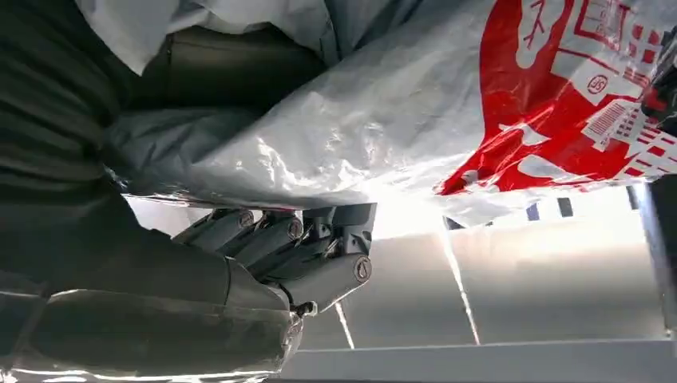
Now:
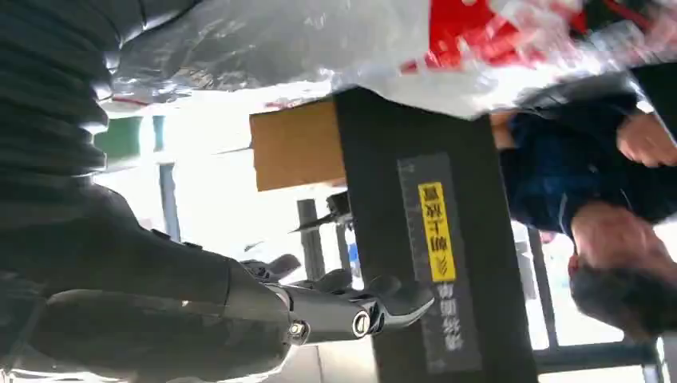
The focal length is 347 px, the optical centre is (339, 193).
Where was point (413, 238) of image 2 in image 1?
out of view
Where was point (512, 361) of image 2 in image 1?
out of view
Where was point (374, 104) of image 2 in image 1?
out of view
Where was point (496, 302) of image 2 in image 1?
out of view
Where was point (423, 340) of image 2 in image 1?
out of view
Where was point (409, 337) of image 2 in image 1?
out of view
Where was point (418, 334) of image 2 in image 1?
out of view
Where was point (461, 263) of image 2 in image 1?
out of view
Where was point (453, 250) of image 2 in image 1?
out of view
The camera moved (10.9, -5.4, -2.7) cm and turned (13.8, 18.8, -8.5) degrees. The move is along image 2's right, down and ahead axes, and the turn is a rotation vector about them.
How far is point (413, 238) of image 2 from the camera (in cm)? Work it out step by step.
In image 1: out of view, so can't triangulate
Estimated depth ≈ 32.6 cm
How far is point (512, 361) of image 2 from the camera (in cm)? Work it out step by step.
In image 1: out of view, so can't triangulate
Estimated depth ≈ 30.6 cm
